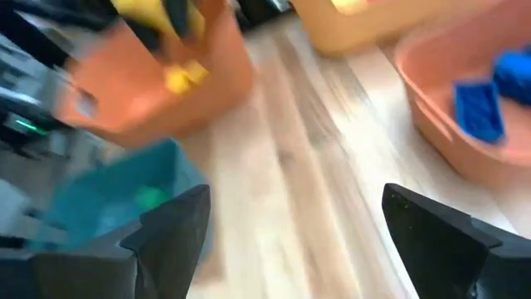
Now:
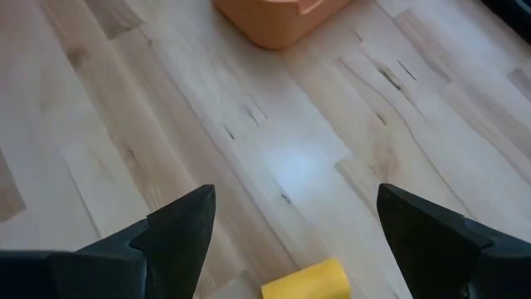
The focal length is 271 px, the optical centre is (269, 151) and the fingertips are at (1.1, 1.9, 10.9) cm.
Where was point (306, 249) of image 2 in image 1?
out of view
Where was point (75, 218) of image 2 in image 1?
out of view
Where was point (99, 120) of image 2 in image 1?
[290, 216]
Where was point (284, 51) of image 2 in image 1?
[498, 191]
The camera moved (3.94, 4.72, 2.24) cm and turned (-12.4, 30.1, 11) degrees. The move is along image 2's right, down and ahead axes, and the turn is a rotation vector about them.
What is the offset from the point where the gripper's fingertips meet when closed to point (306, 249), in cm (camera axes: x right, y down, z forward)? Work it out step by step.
In image 1: out of view, so can't triangulate
Depth ≈ 22.4 cm
Right of the camera = (x - centre x) · depth / focal length = (306 - 269) · 22.4 / 271 = 3.1 cm
Down from the camera = (y - centre y) · depth / focal length = (249 - 151) · 22.4 / 271 = 8.1 cm
Offset = (right, down, depth) - fingertips = (3.1, 8.1, 22.4) - (1.1, 1.9, 10.9) = (2.0, 6.2, 11.5) cm
Between the fingers? no
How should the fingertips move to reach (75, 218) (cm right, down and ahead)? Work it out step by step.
In image 1: out of view, so can't triangulate
Depth ≈ 22.9 cm
Right of the camera ≈ -16.7 cm
Down from the camera ≈ 5.7 cm
Offset = (right, down, depth) - fingertips = (-16.7, 5.7, 22.9) - (1.1, 1.9, 10.9) = (-17.8, 3.8, 12.0) cm
Between the fingers? no
